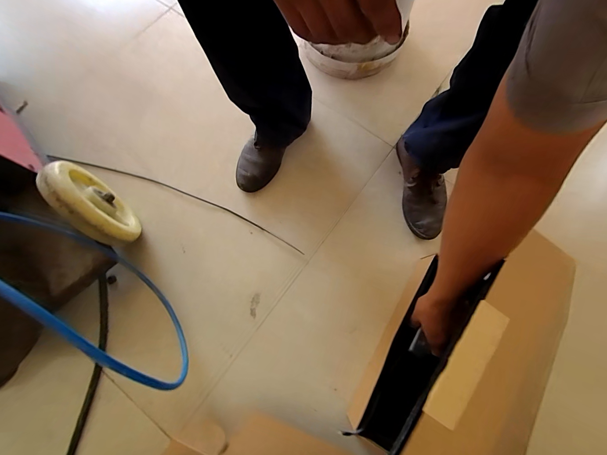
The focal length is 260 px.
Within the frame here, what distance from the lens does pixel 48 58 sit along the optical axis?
2.736 feet

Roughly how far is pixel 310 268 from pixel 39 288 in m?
0.499

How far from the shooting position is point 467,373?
0.291 m

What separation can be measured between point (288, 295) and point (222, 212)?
0.257m

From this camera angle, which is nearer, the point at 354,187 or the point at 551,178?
the point at 551,178

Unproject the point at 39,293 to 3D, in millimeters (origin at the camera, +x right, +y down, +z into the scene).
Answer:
(-459, 114, 459)

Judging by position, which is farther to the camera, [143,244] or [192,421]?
[143,244]

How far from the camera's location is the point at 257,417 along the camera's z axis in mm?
499

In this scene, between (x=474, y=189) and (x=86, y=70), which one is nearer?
(x=474, y=189)

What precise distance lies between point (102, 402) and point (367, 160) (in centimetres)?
77.9

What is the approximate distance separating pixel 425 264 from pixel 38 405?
0.822 metres

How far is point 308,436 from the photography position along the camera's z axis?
1.611ft

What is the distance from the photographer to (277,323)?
0.568 meters

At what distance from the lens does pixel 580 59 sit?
16.1 cm

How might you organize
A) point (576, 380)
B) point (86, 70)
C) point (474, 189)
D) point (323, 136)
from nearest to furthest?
point (474, 189)
point (323, 136)
point (576, 380)
point (86, 70)

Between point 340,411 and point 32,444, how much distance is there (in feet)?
1.930

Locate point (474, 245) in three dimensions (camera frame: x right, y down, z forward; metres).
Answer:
(0.220, 0.023, 0.338)

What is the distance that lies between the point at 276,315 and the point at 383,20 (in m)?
0.525

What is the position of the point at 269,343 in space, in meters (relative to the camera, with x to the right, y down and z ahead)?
(-0.071, 0.245, 0.556)

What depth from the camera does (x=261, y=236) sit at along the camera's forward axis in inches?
24.42

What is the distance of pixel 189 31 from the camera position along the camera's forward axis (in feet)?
2.801

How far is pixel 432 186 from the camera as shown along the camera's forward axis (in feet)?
1.894

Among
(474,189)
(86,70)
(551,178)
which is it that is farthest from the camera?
(86,70)
